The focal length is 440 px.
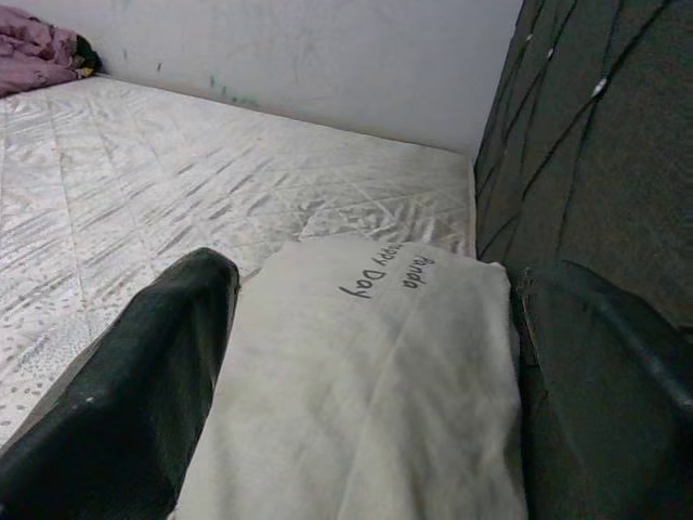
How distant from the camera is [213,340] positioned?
0.283 feet

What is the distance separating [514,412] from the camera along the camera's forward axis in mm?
358

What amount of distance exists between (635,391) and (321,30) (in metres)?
1.367

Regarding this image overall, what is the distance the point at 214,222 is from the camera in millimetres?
813

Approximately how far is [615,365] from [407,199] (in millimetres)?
945

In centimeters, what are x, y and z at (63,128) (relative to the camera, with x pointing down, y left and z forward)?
(-31.3, 69.6, 107.6)

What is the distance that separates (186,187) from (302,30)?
0.656m

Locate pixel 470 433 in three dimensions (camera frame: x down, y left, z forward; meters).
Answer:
(0.127, -0.088, 0.313)

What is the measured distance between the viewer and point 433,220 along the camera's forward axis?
3.064ft

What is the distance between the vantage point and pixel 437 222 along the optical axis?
92.7 centimetres

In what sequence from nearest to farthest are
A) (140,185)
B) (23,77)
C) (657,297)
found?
(657,297) < (140,185) < (23,77)

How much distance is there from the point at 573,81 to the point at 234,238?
0.561 meters

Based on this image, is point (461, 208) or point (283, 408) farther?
point (461, 208)

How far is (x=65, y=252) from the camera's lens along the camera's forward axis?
26.78 inches

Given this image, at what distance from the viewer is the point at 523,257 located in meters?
0.523

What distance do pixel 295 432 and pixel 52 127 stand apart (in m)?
1.131

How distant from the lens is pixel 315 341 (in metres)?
0.360

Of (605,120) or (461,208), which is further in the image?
(461,208)

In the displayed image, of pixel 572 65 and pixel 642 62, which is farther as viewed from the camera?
pixel 572 65

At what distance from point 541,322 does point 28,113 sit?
4.571ft

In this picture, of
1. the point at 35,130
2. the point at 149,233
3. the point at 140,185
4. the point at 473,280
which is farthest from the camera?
the point at 35,130

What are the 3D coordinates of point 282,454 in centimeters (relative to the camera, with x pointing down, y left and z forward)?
(12.2, 4.0, 27.1)

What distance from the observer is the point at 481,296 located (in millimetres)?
463
